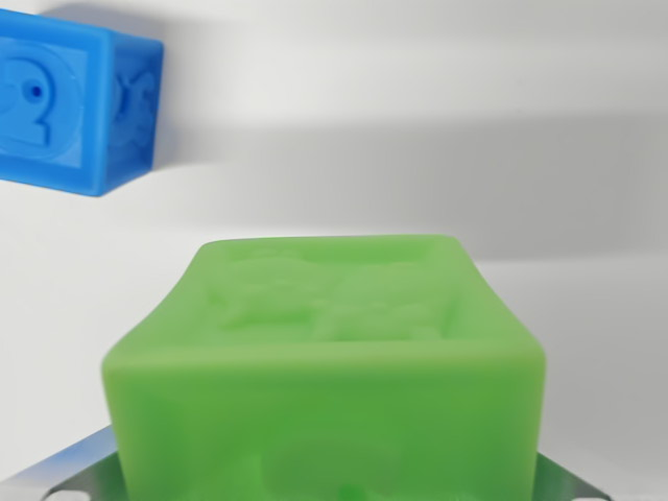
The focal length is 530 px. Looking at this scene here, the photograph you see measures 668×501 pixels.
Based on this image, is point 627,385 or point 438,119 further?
point 627,385

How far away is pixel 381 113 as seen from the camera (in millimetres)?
218

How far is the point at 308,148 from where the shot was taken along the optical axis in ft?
0.73

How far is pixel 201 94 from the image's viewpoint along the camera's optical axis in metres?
0.22

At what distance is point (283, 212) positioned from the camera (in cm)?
23.0

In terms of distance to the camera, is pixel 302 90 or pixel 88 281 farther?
pixel 88 281

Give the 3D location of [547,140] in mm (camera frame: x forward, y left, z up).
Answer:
(220, -85, 46)

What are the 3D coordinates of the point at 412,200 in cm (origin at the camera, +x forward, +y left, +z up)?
(22.8, -3.0, 2.2)

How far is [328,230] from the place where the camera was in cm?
23.2

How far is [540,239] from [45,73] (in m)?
0.20

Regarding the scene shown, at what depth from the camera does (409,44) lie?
0.21 m

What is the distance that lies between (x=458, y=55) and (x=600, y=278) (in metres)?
0.12

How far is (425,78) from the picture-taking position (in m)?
0.21

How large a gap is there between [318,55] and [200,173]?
0.07m

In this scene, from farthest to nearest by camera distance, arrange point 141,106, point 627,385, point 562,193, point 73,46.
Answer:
1. point 627,385
2. point 562,193
3. point 141,106
4. point 73,46

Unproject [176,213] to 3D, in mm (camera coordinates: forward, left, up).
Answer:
(231, 72, 17)

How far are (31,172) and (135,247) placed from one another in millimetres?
65

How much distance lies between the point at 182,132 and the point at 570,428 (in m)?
0.23

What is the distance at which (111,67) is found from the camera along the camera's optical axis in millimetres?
168

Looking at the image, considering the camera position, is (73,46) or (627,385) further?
(627,385)

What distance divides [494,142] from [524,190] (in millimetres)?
25

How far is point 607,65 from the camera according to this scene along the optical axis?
212 mm

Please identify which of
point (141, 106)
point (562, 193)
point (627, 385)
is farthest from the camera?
point (627, 385)
